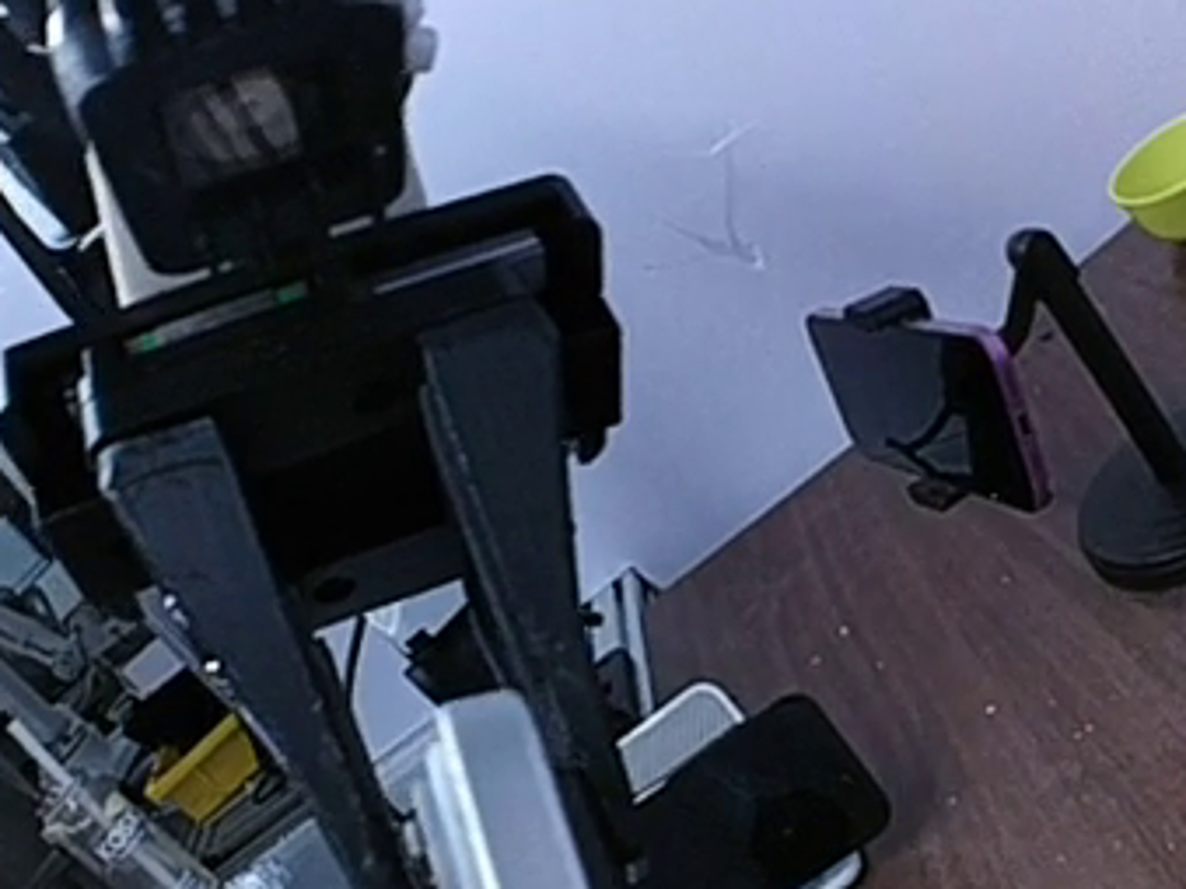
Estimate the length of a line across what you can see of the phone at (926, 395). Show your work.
Real size ≈ 8.3 cm
Edges: (892, 292), (960, 495)
Apparent size = √((960 − 892)² + (495 − 292)²) = 214 px
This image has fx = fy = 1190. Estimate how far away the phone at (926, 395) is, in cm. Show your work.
Distance from the camera = focal length × real size ÷ apparent size = 1190 × 8.3 ÷ 214 = 46.2 cm
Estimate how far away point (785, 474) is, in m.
0.876
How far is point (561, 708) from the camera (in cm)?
15.1
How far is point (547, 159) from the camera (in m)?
0.791
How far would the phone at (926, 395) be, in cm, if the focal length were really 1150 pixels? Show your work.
Distance from the camera = focal length × real size ÷ apparent size = 1150 × 8.3 ÷ 214 = 44.6 cm
